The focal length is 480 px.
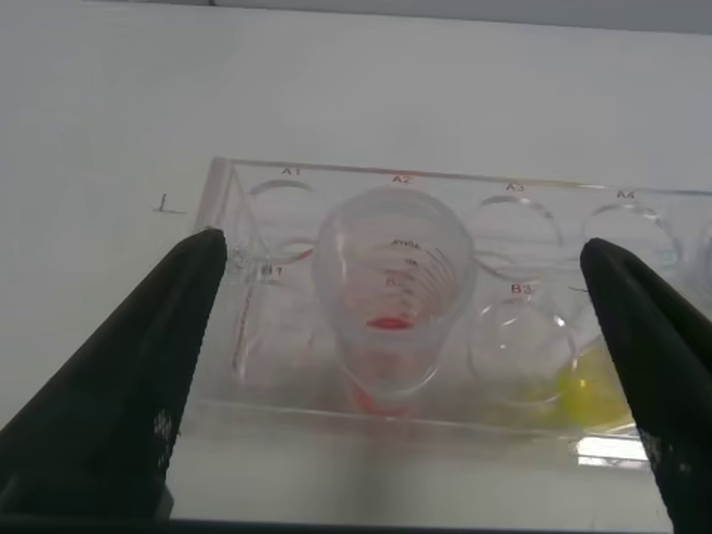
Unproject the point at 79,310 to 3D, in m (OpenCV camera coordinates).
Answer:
(-0.132, 0.021, 0.230)

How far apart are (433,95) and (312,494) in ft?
0.71

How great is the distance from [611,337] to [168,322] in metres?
0.09

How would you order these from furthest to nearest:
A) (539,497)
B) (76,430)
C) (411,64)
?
1. (411,64)
2. (539,497)
3. (76,430)

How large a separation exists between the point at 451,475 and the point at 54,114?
0.29 meters

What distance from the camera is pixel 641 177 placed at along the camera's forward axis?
9.74 inches

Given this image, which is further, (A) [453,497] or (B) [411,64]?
(B) [411,64]

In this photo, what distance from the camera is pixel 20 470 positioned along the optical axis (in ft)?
0.21

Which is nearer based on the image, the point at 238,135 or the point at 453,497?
the point at 453,497

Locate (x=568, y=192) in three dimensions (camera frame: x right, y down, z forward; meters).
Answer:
(0.107, -0.038, 0.239)

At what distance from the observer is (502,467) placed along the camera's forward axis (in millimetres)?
184

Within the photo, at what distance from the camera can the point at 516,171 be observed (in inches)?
9.86

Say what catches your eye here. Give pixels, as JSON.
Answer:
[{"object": "clear well rack", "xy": [263, 200]}]

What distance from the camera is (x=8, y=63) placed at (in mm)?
307

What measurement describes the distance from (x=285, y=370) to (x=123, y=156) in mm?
161

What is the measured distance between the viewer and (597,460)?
0.18 metres

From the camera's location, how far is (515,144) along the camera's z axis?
259mm

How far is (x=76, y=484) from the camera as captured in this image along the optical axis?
63 millimetres
